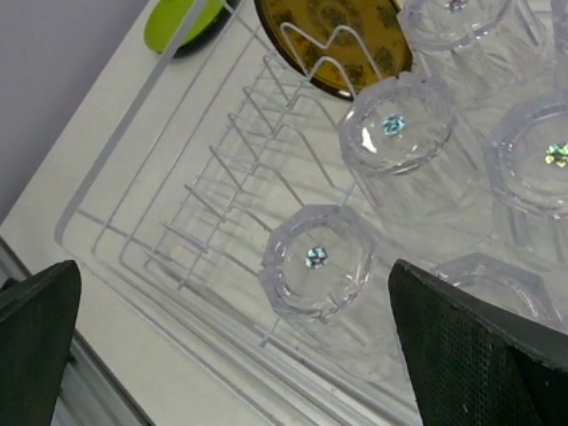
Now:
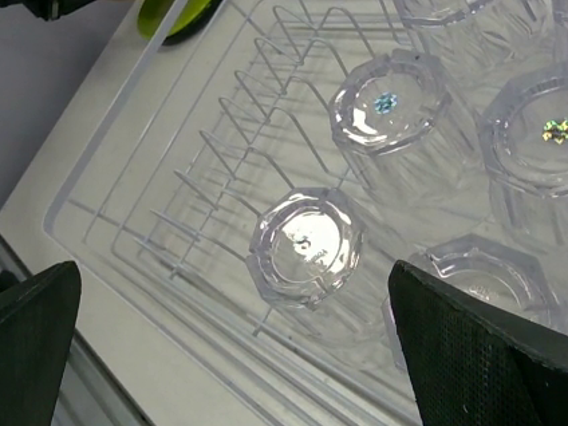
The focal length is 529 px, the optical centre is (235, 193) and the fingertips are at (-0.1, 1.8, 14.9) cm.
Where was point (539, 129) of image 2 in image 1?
[541, 151]
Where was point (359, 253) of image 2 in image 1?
[369, 270]
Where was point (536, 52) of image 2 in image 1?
[538, 75]
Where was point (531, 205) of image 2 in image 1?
[533, 224]
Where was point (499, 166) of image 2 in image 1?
[503, 188]
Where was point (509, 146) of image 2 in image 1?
[513, 168]
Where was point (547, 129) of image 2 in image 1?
[549, 152]
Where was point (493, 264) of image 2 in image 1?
[498, 282]
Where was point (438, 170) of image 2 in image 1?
[444, 189]
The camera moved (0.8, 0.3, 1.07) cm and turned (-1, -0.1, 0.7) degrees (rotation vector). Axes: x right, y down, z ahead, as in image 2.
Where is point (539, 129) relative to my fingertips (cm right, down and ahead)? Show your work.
Match in image 1: (541, 151)
Lens distortion: small
With the camera's turn undone = (541, 151) rotated by (1, 0.1, -0.7) degrees = (542, 138)
Disparity in y = 138 - 129 = 9 px, too small to triangulate
Depth by eye ≈ 21.8 cm
Right of the camera ≈ 12.7 cm
Down from the camera ≈ -2.7 cm
From the fingertips = (right, down, depth) - fingertips = (12.7, -2.7, 21.8) - (-0.1, 1.8, 14.9) = (12.8, -4.5, 6.9) cm
Would closing now pinch that exact spot? no
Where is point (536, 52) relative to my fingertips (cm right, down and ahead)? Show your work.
Match in image 1: (538, 75)
Lens distortion: small
With the camera's turn undone = (538, 75) rotated by (1, 0.1, -0.7) degrees = (539, 61)
Disparity in y = 61 - 52 = 9 px, too small to triangulate
Depth by eye ≈ 28.9 cm
Right of the camera ≈ 16.6 cm
Down from the camera ≈ -7.8 cm
From the fingertips = (right, down, depth) - fingertips = (16.6, -7.8, 28.9) - (-0.1, 1.8, 14.9) = (16.7, -9.6, 14.0) cm
Would closing now pinch that exact spot? no
